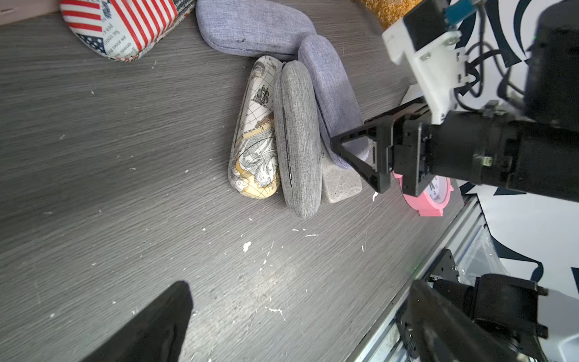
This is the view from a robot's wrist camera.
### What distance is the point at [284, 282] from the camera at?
27.6 centimetres

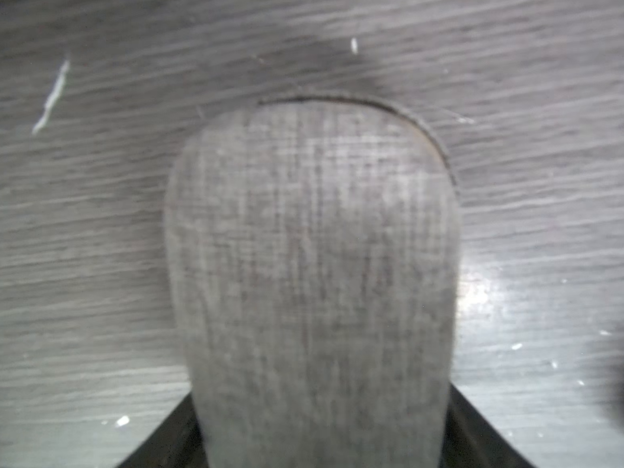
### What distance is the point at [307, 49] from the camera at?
6.1 centimetres

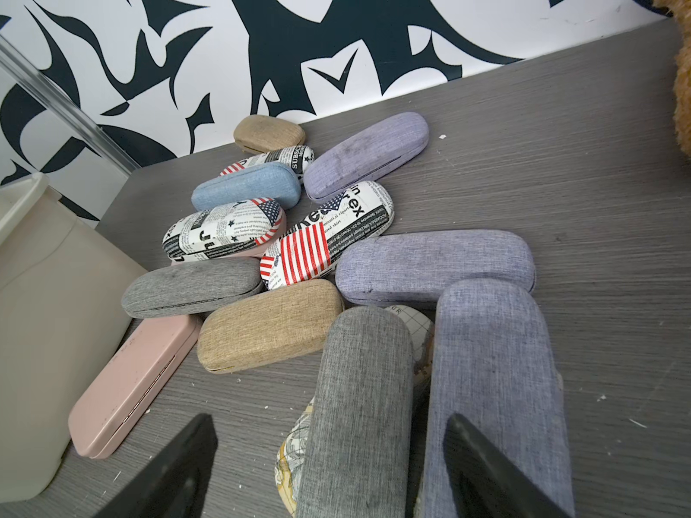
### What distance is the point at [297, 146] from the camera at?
40.6 centimetres

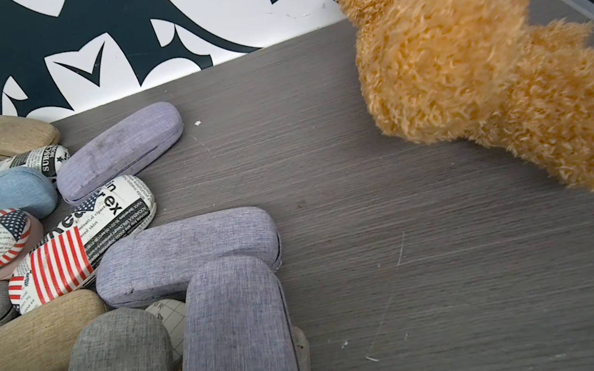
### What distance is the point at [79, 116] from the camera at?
43.6 centimetres

